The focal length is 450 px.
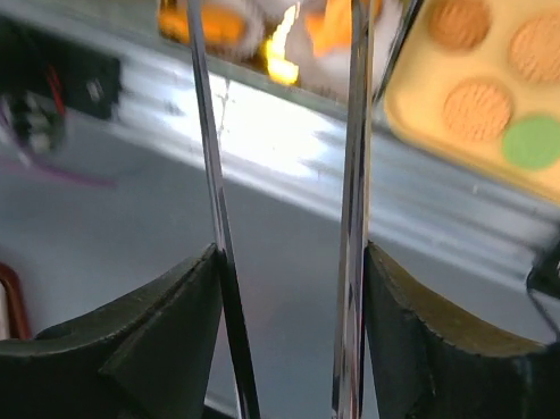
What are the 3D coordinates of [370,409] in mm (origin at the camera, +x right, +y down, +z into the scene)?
(107, 235, 522)

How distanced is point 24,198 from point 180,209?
0.673ft

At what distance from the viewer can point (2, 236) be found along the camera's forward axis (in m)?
0.583

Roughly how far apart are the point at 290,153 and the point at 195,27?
131 millimetres

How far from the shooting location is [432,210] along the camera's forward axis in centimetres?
38.3

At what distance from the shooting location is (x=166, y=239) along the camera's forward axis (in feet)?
1.613

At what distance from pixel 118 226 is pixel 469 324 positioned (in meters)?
0.476

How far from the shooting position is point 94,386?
6.4 centimetres

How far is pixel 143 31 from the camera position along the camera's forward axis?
38.9cm

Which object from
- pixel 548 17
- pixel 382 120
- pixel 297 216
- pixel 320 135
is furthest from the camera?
pixel 297 216

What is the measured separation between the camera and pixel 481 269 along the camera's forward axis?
395 mm

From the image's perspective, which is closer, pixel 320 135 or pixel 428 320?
pixel 428 320

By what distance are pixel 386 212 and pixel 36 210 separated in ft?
1.328

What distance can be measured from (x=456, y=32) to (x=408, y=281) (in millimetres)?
254

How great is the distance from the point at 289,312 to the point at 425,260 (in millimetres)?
161

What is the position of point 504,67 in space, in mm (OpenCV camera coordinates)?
(162, -102, 307)

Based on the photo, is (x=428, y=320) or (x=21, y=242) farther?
(x=21, y=242)

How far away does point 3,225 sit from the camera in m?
0.571

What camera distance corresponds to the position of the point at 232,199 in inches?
17.38

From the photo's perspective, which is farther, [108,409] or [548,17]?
[548,17]

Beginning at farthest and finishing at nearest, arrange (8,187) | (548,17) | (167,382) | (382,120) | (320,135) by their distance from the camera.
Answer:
(8,187)
(320,135)
(382,120)
(548,17)
(167,382)

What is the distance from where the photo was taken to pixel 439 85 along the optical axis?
12.90 inches

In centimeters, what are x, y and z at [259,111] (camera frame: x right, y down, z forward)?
(-1.7, -8.5, 39.0)
